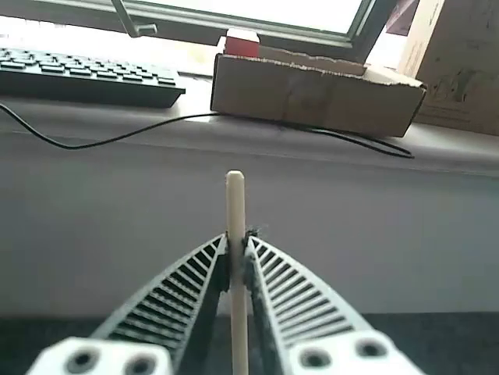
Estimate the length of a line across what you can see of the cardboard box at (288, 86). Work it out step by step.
Real size ≈ 18.5 cm
Endpoints: (213, 75), (418, 107)
Size in the image = √((418 − 213)² + (107 − 75)²) = 207 px
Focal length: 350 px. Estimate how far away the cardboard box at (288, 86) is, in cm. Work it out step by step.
Distance = focal length × real size / size in the image = 350 × 18.5 / 207 = 31.3 cm
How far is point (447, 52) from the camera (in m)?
0.371
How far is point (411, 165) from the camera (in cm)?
35.4
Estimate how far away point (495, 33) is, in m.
0.360
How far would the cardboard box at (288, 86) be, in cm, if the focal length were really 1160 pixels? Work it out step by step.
Distance = focal length × real size / size in the image = 1160 × 18.5 / 207 = 103.7 cm
